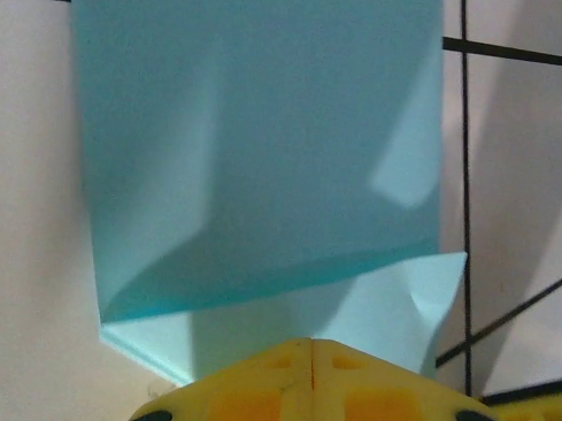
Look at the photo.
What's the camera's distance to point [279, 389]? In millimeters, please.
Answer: Somewhere near 72 millimeters.
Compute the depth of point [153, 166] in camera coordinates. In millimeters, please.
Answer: I'd say 82 millimeters.
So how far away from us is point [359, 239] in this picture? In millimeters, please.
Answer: Point [359, 239] sits about 118 millimeters away.
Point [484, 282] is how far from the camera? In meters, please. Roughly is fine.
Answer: That's 0.16 meters.
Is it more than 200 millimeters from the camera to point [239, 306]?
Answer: No
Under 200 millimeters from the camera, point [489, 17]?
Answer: Yes
